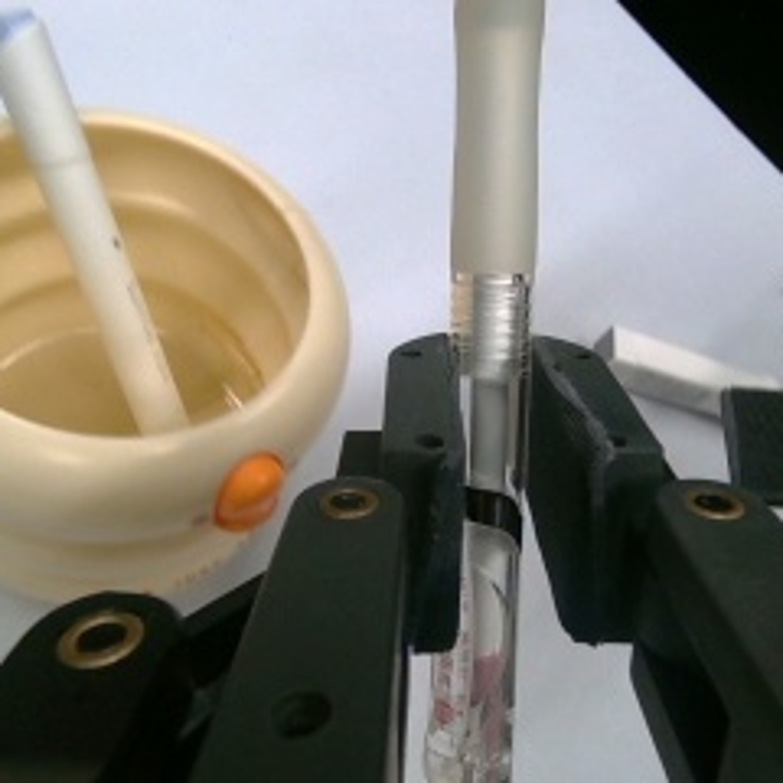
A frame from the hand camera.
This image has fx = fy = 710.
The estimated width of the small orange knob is 1.2 cm.
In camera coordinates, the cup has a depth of 13.1 cm.
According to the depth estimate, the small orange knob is 14.2 cm from the camera.
